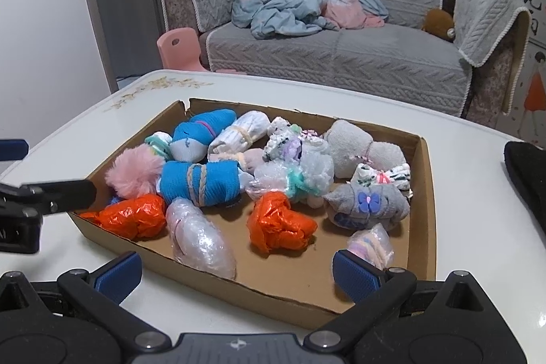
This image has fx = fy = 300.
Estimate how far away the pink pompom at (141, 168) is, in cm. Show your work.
True size ≈ 5.6 cm
Edges: (118, 195), (155, 153)
Size in the image = sqrt((155 - 118)^2 + (195 - 153)^2) = 56 px
Depth = focal length * true size / size in the image = 300 * 5.6 / 56 = 30.0 cm
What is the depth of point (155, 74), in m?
0.667
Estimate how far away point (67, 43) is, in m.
1.159
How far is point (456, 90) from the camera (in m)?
0.862
